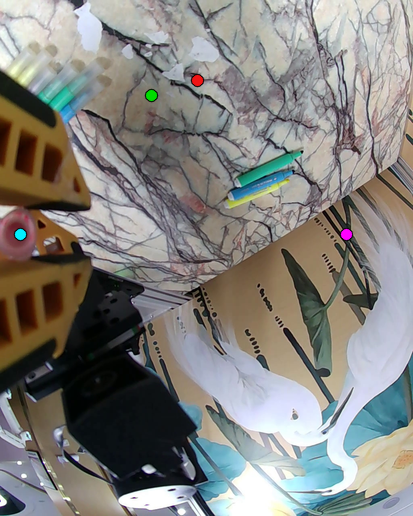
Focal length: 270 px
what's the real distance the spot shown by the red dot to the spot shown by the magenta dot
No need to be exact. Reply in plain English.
roughly 571mm
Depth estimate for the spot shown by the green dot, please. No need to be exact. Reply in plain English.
Estimated at 239mm.
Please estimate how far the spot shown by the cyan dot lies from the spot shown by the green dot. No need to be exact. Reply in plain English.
I'd say 213mm.
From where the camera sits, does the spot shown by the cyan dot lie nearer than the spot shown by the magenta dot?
Yes
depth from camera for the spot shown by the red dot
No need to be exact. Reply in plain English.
The camera is 244mm from the spot shown by the red dot.
